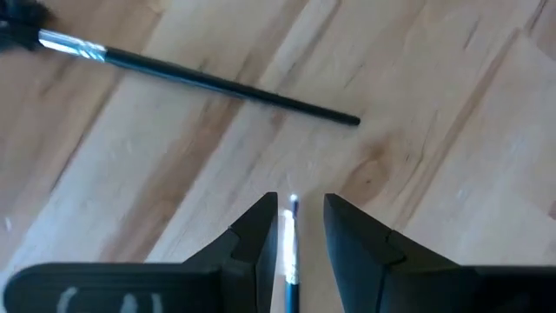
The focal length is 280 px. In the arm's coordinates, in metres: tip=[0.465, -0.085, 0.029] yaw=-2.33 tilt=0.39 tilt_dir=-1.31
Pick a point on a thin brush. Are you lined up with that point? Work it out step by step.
Thin brush: at (290, 237)
Going straight down, the gripper lands at: (296, 202)
Gap right in the image ~ -0.002 m
Gap up in the image ~ -0.016 m
Image right, in the arm's axes = (cos(yaw), sin(yaw)) = (cos(-2.33), sin(-2.33)) = (-0.688, -0.725)
Image up, in the arm's axes = (-sin(yaw), cos(yaw)) = (0.725, -0.688)
Move = gap right * image right + gap up * image up = -0.002 * (-0.688, -0.725) + (-0.016) * (0.725, -0.688) = (-0.010, 0.012) m
Target = tip + move = (0.465, -0.085) + (-0.010, 0.012) = (0.455, -0.073) m
Length of the move = sqrt((-0.010)**2 + 0.012**2) = 0.016 m
Lined up (within 0.02 m)? 0.016 < 0.02, so yes
